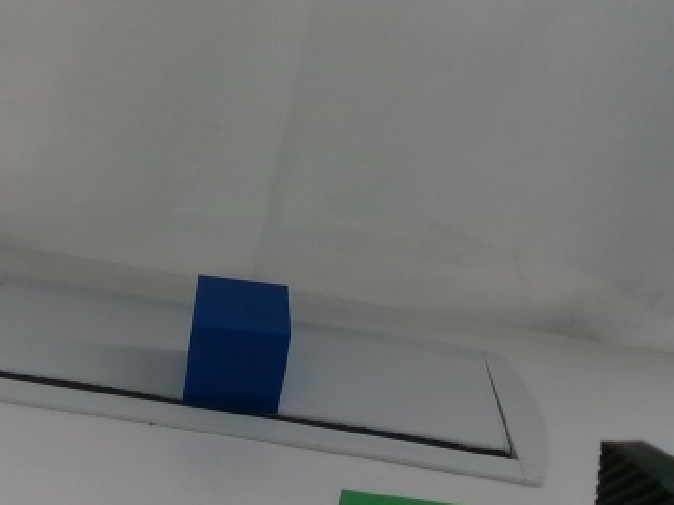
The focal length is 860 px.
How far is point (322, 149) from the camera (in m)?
0.52
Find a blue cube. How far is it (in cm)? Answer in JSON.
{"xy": [238, 342], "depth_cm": 40.7}
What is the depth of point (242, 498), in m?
0.37
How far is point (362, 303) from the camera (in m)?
0.55
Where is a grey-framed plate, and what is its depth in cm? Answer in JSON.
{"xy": [48, 357], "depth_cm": 44.3}
